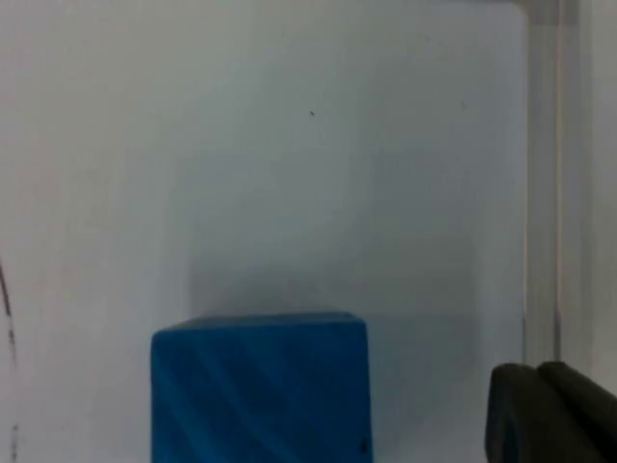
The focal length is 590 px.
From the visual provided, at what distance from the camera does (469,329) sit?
191 mm

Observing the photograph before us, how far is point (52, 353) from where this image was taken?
190 mm

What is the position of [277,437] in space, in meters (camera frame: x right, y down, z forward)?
(-0.007, 0.044, 0.136)

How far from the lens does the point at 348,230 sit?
0.194 metres

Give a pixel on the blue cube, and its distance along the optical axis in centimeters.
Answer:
[260,389], 13.7 centimeters

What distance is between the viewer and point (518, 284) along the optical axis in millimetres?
193

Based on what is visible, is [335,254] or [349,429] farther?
[335,254]

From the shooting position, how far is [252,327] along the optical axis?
138 mm

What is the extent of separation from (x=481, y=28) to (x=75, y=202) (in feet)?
0.485

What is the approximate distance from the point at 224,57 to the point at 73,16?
53mm

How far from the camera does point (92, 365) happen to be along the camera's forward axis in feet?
0.623

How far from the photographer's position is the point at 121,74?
0.199m

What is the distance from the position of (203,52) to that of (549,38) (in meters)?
0.117

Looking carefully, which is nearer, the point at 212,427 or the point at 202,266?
the point at 212,427

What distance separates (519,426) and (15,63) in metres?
0.191

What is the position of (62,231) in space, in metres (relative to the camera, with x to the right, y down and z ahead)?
(-0.080, -0.006, 0.194)

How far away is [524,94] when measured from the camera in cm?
19.9
